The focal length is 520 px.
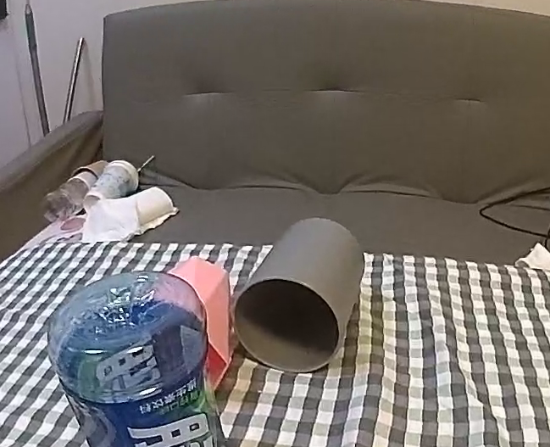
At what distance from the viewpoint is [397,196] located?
1140 mm

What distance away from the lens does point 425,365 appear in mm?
326

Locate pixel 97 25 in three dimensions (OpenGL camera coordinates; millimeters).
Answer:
(-482, 559, -1312)

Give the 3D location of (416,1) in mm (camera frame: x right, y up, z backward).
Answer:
(299, 512, -1074)

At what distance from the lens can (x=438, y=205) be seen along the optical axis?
109.1cm

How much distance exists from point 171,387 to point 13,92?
1.543m

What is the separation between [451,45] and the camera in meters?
1.056

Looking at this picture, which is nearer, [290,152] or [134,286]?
[134,286]

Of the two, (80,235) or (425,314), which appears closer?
(425,314)

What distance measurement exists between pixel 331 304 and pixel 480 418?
11.2 centimetres

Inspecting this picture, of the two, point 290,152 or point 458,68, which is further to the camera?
point 290,152

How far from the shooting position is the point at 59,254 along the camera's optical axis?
510 mm

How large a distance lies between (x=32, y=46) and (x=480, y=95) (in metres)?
1.085

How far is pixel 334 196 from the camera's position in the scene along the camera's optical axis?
1149mm

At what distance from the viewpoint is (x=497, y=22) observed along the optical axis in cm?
102.1

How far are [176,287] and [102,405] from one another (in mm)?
59

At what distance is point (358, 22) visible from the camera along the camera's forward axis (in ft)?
3.582

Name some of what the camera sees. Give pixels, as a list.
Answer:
- grey cup (301, 293)
